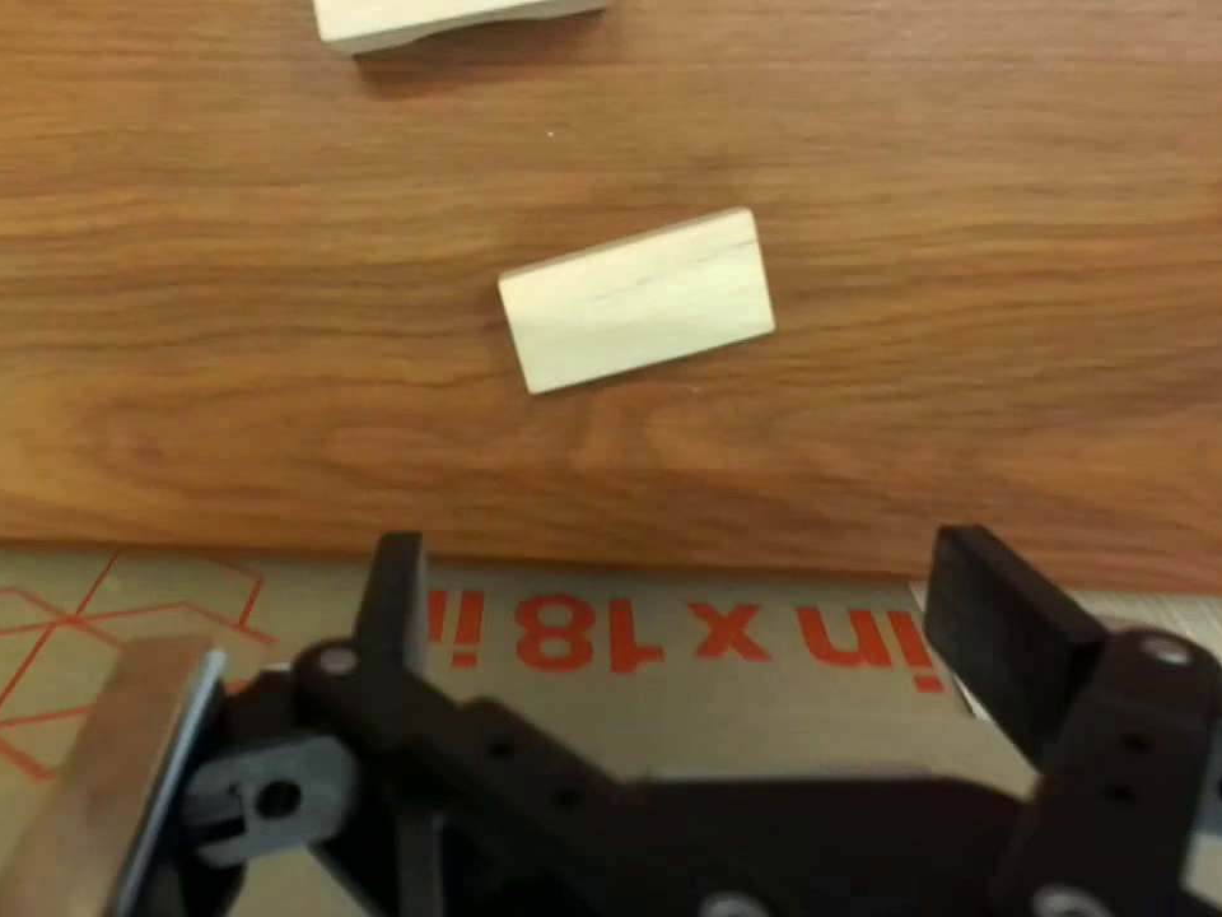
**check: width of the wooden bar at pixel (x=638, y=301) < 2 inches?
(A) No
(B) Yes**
B

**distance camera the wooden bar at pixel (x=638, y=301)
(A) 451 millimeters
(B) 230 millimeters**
B

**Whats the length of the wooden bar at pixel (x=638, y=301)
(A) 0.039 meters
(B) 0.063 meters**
B

